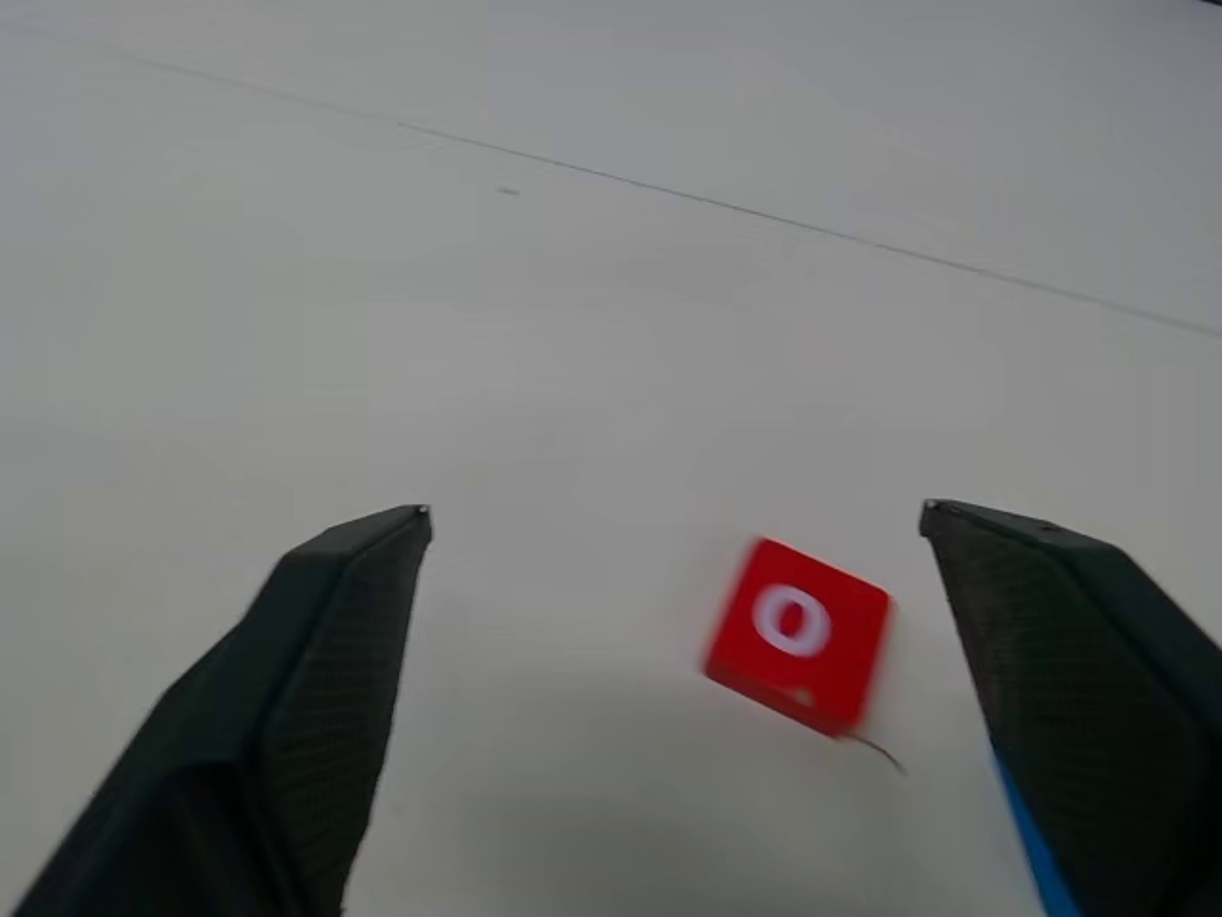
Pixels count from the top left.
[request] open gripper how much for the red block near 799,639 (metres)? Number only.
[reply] 0.031
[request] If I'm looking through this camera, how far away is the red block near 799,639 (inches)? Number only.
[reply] 6.0
